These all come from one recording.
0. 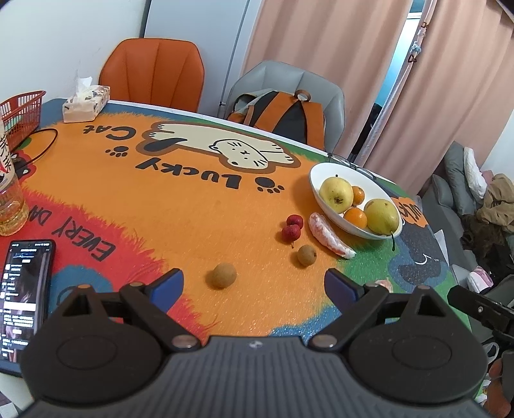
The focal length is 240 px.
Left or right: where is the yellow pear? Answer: right
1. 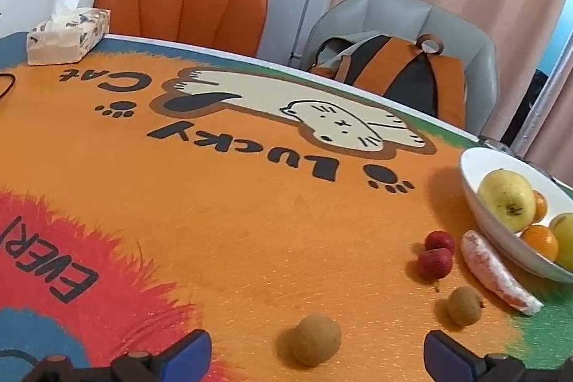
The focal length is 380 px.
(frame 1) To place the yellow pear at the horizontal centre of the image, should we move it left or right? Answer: left
